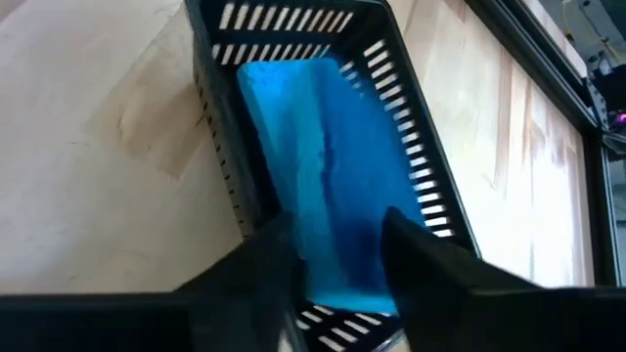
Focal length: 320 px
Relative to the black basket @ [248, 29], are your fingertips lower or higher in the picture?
In the picture, the fingertips appear lower than the black basket @ [248, 29].

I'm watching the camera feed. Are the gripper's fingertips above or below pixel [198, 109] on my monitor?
In the photo, the gripper's fingertips are below pixel [198, 109].

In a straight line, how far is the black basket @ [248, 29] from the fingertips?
Around 9.7 cm to the black basket @ [248, 29].

